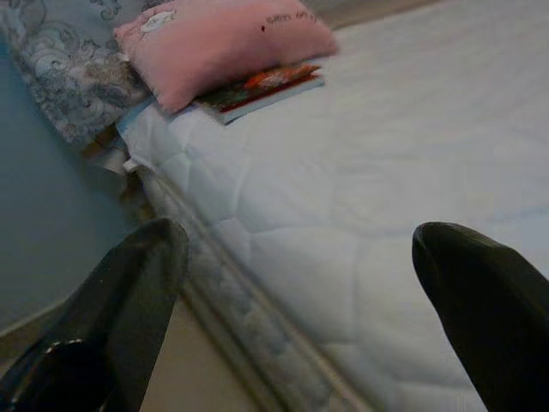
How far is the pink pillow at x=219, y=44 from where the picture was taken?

62 cm

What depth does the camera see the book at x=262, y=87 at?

60 cm

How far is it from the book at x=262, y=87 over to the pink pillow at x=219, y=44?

11 cm

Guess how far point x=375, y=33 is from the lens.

89 cm

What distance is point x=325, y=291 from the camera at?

28 cm

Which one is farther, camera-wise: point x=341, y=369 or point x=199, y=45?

point x=199, y=45

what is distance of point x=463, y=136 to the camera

40 cm

